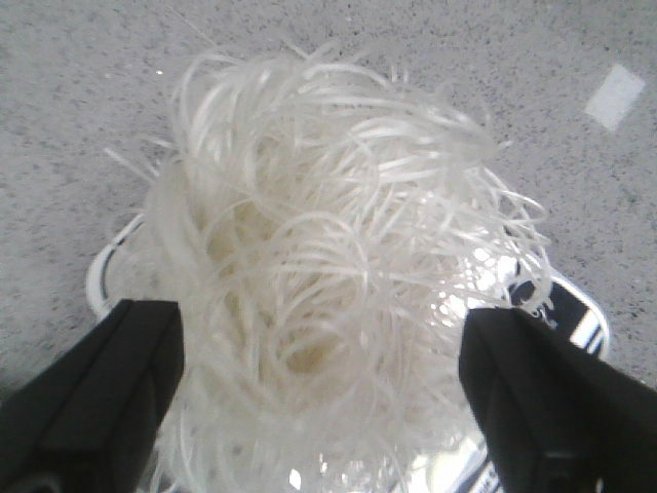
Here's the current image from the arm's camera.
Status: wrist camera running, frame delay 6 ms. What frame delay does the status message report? 6 ms.
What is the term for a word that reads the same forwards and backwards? Such a word is called a palindrome.
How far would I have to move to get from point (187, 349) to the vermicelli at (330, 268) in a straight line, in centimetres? 5
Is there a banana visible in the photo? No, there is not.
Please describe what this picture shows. A tangled heap of thin, translucent whitish strands rests on a shiny, partly dark-marked item on a speckled grey surface, with two dark, blurred gripper tips in the foreground.
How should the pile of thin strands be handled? Gently, to avoid snapping the strands.
